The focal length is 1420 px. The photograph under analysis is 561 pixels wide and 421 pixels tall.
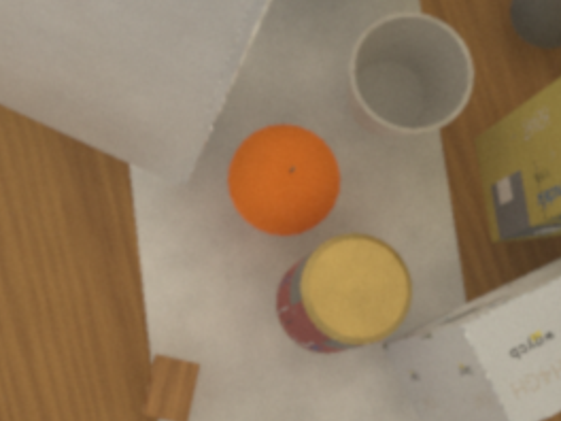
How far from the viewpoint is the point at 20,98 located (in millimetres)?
915

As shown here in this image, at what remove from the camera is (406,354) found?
918 mm

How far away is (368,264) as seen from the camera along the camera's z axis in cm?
85.6

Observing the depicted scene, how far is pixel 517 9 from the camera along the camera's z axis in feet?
3.23

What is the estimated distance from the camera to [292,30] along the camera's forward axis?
1.00 meters
